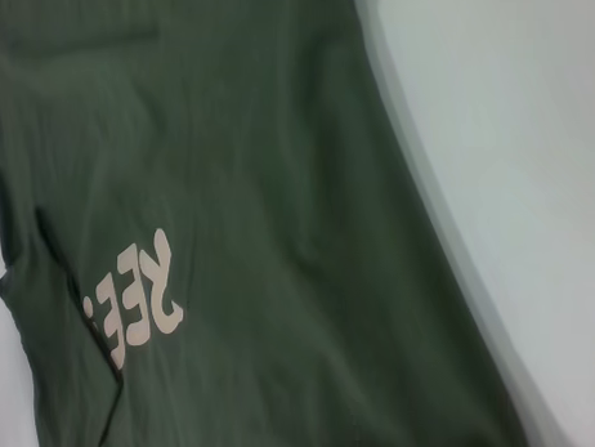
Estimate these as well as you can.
- the surface at [81, 312] distance from the surface at [52, 34]: 0.19m
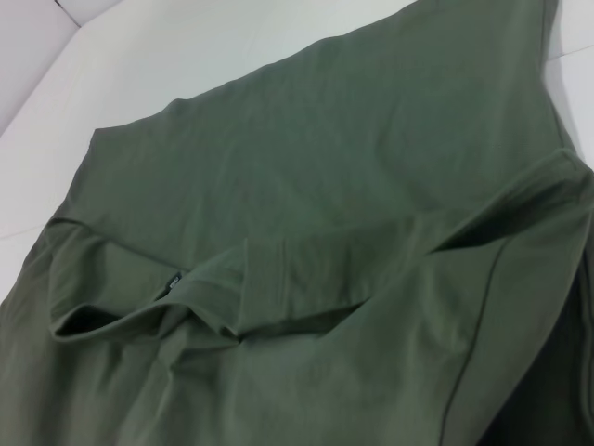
- the small black tag @ [175, 279] distance from the surface at [529, 229]: 0.25m
